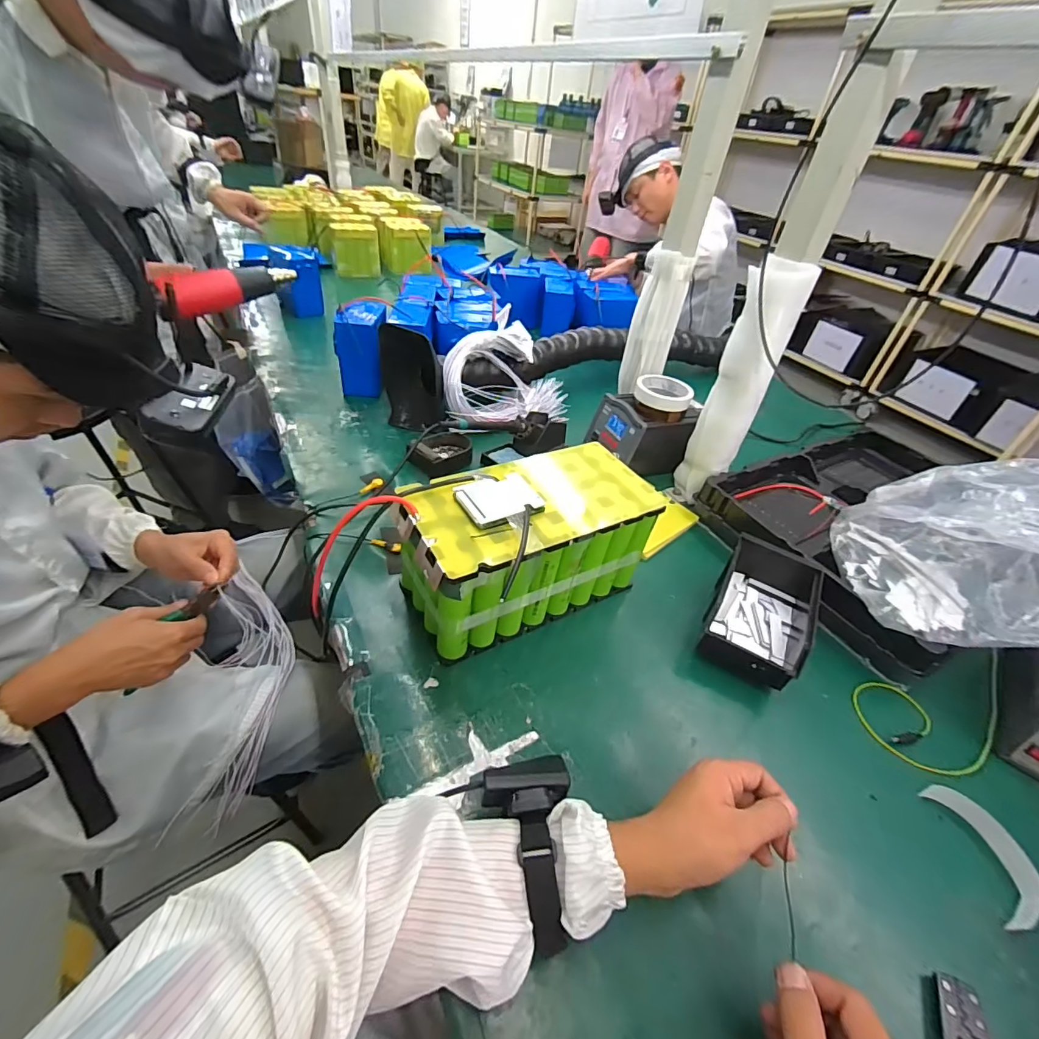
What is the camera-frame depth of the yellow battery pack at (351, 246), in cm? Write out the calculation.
Edges: (355, 221), (355, 279)
True span across the view ~ 19.1 cm
Apparent span = 279 - 221 = 58 px
Focal length ~ 480 px
Distance from the camera = focal length * true span / apparent span = 480 * 19.1 / 58 = 158.1 cm
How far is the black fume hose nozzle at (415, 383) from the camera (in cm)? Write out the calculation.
Edges: (406, 328), (416, 432)
True span across the view ~ 19.0 cm
Apparent span = sqrt((416 - 406)**2 + (432 - 328)**2) = 104 px
Distance from the camera = focal length * true span / apparent span = 480 * 19.0 / 104 = 87.7 cm
